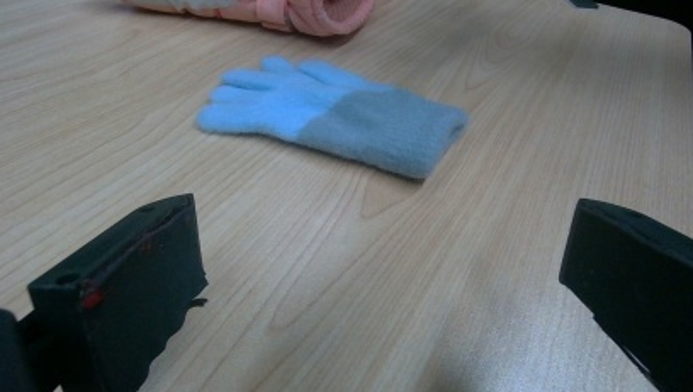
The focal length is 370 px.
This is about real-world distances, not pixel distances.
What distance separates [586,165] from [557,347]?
0.108 m

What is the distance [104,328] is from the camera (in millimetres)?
58

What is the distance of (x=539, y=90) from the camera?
0.239 m

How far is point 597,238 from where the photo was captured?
0.260ft

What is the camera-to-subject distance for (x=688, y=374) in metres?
0.062

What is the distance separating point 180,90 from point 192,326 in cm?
14.8

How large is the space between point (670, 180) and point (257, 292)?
206mm

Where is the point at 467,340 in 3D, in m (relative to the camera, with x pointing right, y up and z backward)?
(0.041, -0.048, -0.123)

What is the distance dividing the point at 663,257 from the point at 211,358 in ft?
0.384

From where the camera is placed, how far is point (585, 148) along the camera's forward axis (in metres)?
0.199

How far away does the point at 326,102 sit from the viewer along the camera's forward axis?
0.193 meters

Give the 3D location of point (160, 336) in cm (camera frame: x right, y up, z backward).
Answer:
(-3.6, -2.8, -7.2)

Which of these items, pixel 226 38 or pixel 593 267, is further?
pixel 226 38

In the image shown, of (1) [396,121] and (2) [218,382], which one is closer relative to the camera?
(2) [218,382]

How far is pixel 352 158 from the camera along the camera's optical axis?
18.2 centimetres

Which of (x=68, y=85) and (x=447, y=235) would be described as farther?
(x=68, y=85)

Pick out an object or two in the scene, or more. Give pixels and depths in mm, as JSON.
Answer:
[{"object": "grey cuff", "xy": [333, 117], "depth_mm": 183}]

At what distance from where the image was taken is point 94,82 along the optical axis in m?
0.216
